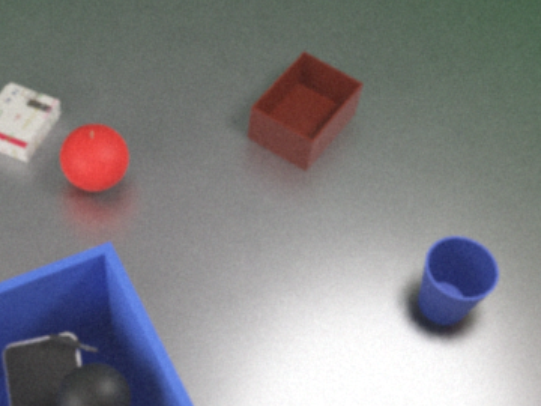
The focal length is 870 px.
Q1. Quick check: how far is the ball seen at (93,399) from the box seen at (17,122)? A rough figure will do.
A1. approximately 19 inches

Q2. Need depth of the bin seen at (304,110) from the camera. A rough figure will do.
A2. approximately 48 inches

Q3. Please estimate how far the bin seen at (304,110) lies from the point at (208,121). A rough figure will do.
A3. approximately 5 inches

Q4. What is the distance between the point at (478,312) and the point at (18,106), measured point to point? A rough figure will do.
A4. approximately 25 inches

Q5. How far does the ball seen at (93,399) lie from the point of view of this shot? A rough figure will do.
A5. approximately 30 inches

